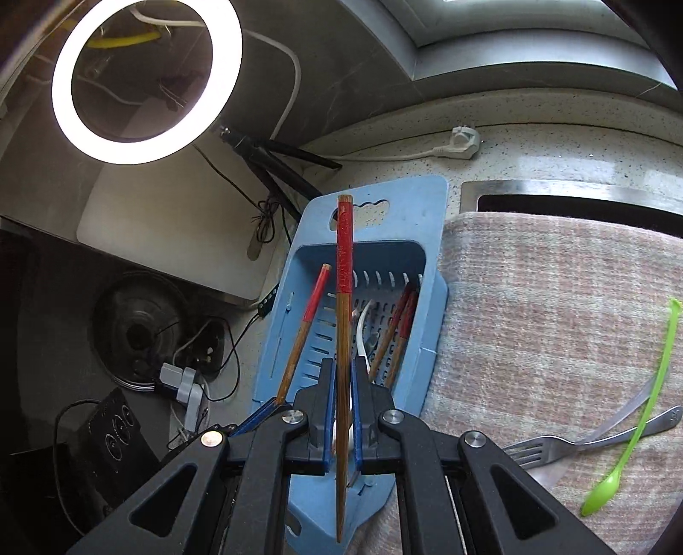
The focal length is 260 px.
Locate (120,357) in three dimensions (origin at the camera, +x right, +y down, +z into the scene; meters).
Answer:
(-0.532, 0.145, 0.449)

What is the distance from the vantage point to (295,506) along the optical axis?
0.191 meters

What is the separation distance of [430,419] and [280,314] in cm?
18.9

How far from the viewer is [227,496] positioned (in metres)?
0.055

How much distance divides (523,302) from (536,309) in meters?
0.013

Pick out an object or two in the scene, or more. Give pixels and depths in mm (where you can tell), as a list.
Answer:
- white plug [463,141]: 243 mm
- metal fork [550,448]
- green plastic spoon [604,492]
- basket [431,214]: 183 mm
- ring light [145,80]
- pink checked cloth [555,307]: 150 mm

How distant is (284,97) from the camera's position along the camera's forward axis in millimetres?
277

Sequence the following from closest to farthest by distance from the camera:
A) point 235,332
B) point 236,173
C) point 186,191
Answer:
point 186,191 → point 236,173 → point 235,332

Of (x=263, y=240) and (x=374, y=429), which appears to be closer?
(x=374, y=429)

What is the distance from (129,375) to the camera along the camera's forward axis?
47.5cm

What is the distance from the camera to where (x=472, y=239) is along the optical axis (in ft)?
0.683

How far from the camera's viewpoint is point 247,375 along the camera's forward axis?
431mm

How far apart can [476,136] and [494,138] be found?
3.4 centimetres

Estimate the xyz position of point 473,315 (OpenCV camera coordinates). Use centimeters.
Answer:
(10.5, 1.5, 19.4)

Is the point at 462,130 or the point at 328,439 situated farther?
the point at 462,130

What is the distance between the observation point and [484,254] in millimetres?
199

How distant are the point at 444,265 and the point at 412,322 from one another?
0.205 feet

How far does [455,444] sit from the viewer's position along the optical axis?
67mm
